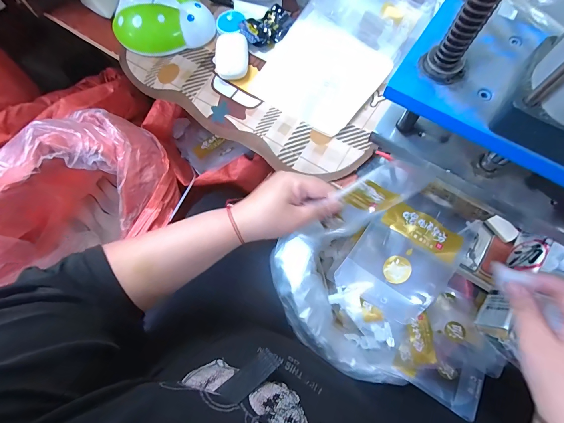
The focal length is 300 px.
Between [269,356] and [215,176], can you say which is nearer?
[269,356]

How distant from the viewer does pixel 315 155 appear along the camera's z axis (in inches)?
18.84

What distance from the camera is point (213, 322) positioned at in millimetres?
559

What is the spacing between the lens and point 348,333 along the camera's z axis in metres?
0.588

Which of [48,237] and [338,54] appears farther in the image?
[48,237]

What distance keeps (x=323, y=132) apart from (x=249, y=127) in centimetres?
12.3

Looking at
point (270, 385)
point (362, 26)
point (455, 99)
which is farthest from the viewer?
point (362, 26)

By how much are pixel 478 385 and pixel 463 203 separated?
1.170ft

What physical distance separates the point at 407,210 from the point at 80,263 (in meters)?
0.390

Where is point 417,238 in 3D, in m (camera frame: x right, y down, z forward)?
(0.168, 0.034, 0.370)

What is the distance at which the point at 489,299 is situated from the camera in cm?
38.7

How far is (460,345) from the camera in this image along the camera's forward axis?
1.742ft

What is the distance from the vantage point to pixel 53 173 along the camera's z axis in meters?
0.542

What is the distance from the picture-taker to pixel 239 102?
0.515 metres

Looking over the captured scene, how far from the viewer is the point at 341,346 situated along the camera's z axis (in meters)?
0.561

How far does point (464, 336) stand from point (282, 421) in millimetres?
405

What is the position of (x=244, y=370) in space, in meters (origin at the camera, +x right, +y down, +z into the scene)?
(-0.040, 0.170, 0.318)

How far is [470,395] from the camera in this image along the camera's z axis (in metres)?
0.491

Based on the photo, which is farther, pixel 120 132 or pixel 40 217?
pixel 40 217

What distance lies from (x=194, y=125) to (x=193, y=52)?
18.0 centimetres

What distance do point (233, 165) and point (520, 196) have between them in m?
0.460

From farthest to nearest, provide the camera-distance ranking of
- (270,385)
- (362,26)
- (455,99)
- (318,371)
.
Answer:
(318,371) → (362,26) → (270,385) → (455,99)

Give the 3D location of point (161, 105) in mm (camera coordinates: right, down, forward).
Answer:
(-243, -214, 599)
